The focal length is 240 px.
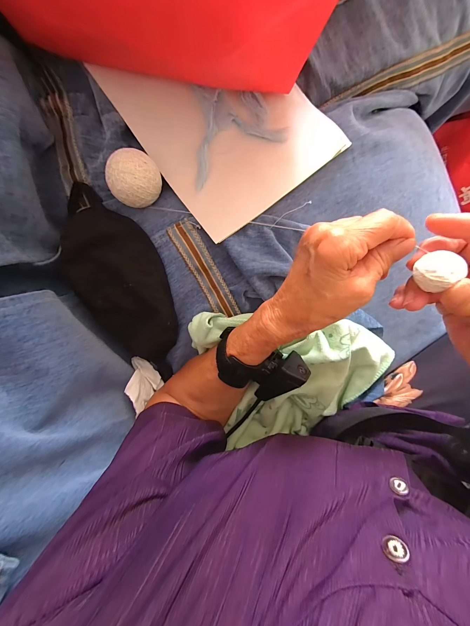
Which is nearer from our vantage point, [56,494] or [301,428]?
[56,494]

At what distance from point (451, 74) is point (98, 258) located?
20.59 inches

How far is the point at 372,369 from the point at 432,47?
40.0 centimetres

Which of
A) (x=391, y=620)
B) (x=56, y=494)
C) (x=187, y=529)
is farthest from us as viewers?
(x=56, y=494)

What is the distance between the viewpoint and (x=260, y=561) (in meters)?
0.146

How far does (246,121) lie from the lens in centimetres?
27.9

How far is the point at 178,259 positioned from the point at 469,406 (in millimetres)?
378

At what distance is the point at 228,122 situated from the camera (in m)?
0.278

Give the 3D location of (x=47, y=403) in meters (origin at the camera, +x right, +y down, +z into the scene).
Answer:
(-0.183, 0.089, 0.238)

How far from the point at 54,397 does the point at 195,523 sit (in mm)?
181

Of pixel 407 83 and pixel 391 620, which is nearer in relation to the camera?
pixel 391 620

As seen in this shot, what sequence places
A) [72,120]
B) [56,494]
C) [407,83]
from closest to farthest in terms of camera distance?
[56,494]
[72,120]
[407,83]

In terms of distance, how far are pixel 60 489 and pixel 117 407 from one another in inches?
3.59

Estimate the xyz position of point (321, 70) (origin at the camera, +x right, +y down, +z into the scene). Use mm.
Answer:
(100, -281, 282)

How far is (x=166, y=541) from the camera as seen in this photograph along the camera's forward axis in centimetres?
15.0

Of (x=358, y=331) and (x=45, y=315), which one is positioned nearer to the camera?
(x=45, y=315)

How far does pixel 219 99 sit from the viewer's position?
0.888 ft

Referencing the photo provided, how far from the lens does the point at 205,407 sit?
0.295m

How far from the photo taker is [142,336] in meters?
0.305

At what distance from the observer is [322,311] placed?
18.1 cm

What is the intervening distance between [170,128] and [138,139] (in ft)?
0.126

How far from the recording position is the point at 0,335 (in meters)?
0.216

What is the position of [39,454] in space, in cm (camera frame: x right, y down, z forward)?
(-18.0, 13.1, 22.5)
